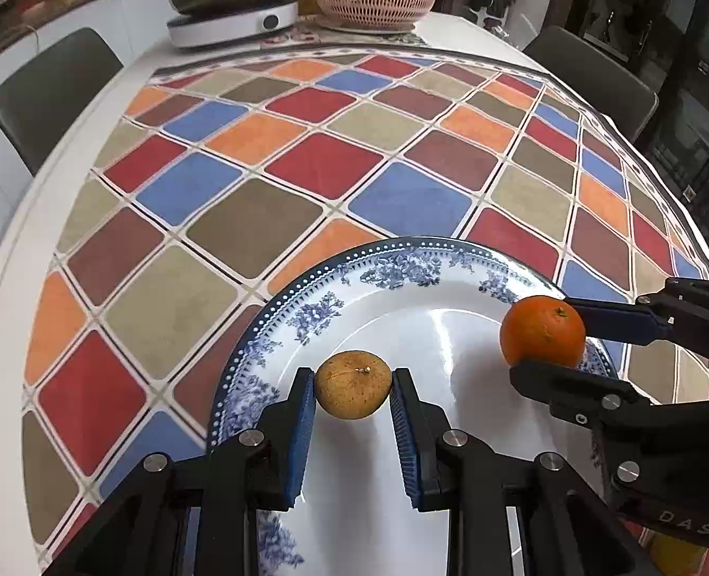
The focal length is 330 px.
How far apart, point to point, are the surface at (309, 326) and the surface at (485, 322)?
9.4 cm

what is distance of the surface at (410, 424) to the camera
8.5 cm

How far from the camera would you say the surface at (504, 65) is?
44.4 cm

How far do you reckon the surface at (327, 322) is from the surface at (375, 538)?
10.6 cm

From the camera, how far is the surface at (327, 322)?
15.7 cm

